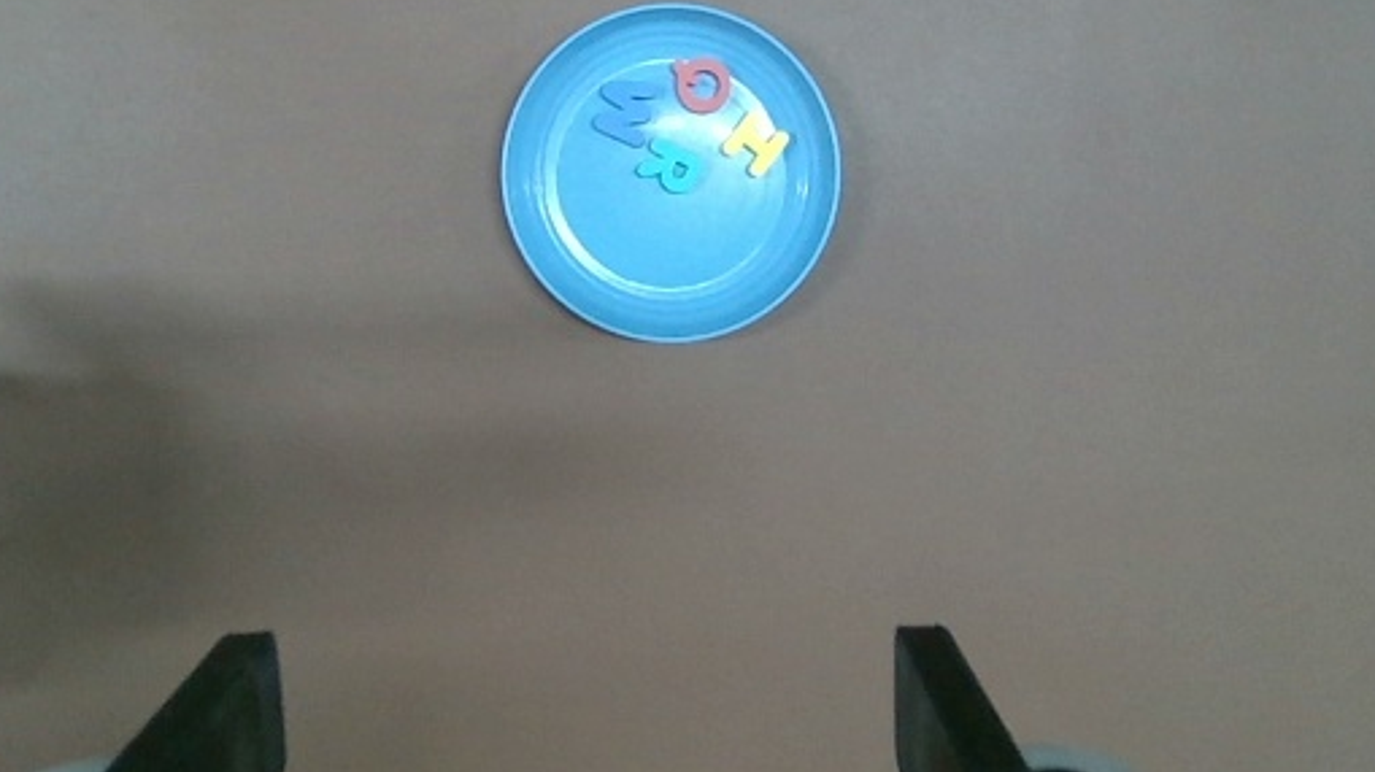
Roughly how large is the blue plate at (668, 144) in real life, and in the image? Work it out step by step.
Real span ≈ 19.6 cm
Edges: (671, 6), (671, 341)
Apparent span = 341 - 6 = 335 px
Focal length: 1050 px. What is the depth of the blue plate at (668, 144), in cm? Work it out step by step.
Depth = focal length * real span / apparent span = 1050 * 19.6 / 335 = 61.4 cm
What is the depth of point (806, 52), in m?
0.628
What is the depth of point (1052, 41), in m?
0.625
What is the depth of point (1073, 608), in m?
0.645
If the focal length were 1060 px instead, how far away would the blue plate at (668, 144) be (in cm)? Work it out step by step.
Depth = focal length * real span / apparent span = 1060 * 19.6 / 335 = 62.0 cm
